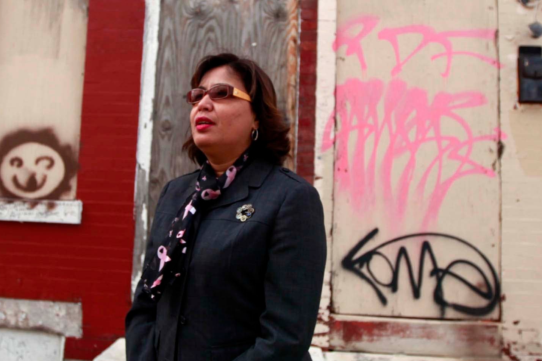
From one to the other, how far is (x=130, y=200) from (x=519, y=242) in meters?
2.85

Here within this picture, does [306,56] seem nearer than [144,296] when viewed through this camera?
No

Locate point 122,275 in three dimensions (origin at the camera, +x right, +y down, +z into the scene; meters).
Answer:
(-1.15, 0.72, 4.40)

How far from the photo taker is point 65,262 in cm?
441

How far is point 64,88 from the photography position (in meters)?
4.59

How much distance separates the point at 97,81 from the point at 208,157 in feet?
9.19

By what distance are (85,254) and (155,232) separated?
2.56 metres

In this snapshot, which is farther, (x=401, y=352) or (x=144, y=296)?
(x=401, y=352)

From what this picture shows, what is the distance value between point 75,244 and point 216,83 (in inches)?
115

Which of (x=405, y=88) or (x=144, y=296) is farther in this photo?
(x=405, y=88)

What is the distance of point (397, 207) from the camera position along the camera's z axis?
435cm

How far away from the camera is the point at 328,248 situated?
443cm

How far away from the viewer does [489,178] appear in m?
4.36

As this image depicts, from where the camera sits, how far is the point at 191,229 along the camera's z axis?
75.2 inches

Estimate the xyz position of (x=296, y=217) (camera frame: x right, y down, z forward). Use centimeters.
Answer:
(7, 11, 178)

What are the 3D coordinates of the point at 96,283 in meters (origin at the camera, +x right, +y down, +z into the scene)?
(-1.35, 0.78, 4.40)

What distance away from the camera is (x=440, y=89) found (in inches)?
173

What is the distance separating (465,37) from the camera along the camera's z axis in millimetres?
4427

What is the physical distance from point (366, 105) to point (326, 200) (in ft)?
2.53

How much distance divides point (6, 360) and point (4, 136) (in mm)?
1772

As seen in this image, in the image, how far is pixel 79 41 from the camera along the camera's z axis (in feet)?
15.1
